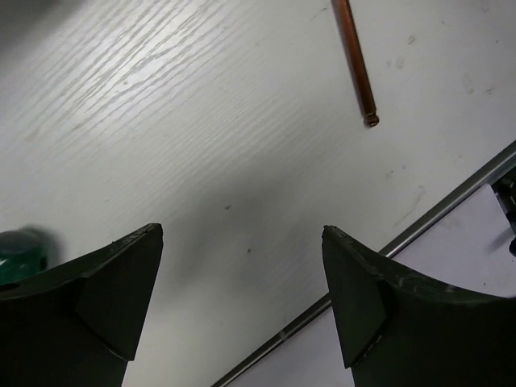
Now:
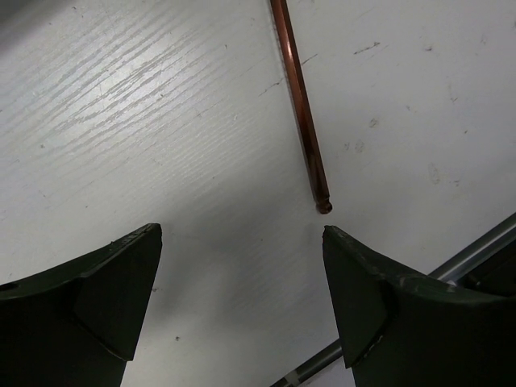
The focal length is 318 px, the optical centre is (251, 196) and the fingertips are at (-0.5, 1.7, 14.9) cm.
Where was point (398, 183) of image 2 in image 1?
[435, 95]
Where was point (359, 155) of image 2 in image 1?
[400, 70]
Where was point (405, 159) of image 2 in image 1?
[441, 72]
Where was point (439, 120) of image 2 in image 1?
[472, 32]
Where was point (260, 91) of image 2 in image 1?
[310, 17]
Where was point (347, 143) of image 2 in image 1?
[388, 60]
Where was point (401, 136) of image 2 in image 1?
[437, 50]
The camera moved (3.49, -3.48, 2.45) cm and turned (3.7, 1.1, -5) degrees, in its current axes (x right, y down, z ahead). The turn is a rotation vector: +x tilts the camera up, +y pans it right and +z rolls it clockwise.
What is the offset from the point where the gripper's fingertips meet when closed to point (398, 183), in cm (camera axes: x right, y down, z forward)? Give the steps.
Match in image 1: (435, 95)
Lens distortion: small
Without the rotation = (435, 95) rotated by (-3.7, -1.1, 5) degrees = (431, 134)
Shift in y = 134 - 183 = -49 px
Pixels from centre = 134 - 196 = -62 px
Depth = (focal length · move down - pixels from centre · move ahead) / shift = (318 · (-3.48) - (-62) · 2.45) / (-49) = (-1106.64 - (-151.9)) / (-49) = -954.74 / (-49) = 19.5 cm
Right of the camera = (x - centre x) · depth / focal length = (398 - 251) · 19.5 / 318 = 9.0 cm
Down from the camera = (y - centre y) · depth / focal length = (183 - 196) · 19.5 / 318 = -0.8 cm
From the fingertips = (right, down, depth) - fingertips = (9.0, -0.8, 19.5) - (-0.5, 1.7, 14.9) = (9.5, -2.5, 4.6) cm
Between the fingers? no
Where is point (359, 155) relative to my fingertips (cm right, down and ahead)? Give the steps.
Match in image 1: (400, 70)
Lens distortion: small
Without the rotation = (400, 70) rotated by (-3.7, -1.1, 5) degrees = (399, 107)
Shift in y = 107 - 155 = -48 px
Pixels from centre = 107 - 196 = -89 px
Depth = (focal length · move down - pixels from centre · move ahead) / shift = (318 · (-3.48) - (-89) · 2.45) / (-48) = (-1106.64 - (-218.05)) / (-48) = -888.59 / (-48) = 18.5 cm
Right of the camera = (x - centre x) · depth / focal length = (359 - 251) · 18.5 / 318 = 6.3 cm
Down from the camera = (y - centre y) · depth / focal length = (155 - 196) · 18.5 / 318 = -2.4 cm
From the fingertips = (right, down, depth) - fingertips = (6.3, -2.4, 18.5) - (-0.5, 1.7, 14.9) = (6.8, -4.1, 3.6) cm
Between the fingers? no
